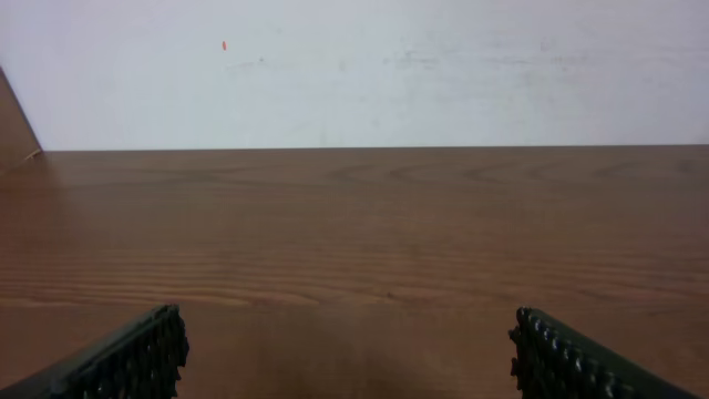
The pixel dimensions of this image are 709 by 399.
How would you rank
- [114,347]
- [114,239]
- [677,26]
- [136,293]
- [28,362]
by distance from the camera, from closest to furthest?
[114,347] < [28,362] < [136,293] < [114,239] < [677,26]

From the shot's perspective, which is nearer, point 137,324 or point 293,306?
point 137,324

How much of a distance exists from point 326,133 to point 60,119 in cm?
43.5

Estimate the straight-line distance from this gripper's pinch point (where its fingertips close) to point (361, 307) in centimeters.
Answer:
22.5

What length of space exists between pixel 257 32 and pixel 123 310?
0.406m

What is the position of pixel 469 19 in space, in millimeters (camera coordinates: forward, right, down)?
(517, 161, -262)

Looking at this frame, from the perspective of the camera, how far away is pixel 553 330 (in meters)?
0.084

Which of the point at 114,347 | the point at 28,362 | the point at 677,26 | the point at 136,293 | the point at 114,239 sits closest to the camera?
the point at 114,347

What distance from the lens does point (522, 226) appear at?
16.39 inches

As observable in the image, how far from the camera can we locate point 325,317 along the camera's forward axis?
304 mm

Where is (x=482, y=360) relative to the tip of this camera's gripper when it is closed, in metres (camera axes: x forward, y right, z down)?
(0.173, 0.095, 0.086)

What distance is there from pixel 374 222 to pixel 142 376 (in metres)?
0.351

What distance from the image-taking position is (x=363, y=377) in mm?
258

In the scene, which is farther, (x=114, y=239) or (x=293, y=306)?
(x=114, y=239)

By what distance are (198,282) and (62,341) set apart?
0.107 meters

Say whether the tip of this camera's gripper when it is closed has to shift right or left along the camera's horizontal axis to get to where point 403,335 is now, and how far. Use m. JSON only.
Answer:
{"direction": "right", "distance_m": 0.038}

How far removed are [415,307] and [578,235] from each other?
0.224 m

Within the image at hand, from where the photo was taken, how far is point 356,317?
30.4cm

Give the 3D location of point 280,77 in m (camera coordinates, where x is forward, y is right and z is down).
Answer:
(0.554, -0.118, -0.191)

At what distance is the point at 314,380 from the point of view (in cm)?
25.5

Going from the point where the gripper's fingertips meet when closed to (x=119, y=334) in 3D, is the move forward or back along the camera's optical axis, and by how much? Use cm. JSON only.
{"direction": "back", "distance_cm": 2.0}

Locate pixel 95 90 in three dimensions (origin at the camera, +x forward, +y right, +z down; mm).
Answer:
(562, -412, -174)

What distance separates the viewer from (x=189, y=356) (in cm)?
27.2

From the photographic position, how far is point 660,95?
0.580 metres

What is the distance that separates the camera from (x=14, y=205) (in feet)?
1.505

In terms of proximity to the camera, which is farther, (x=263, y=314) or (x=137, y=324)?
(x=263, y=314)

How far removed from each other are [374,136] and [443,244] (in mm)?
272
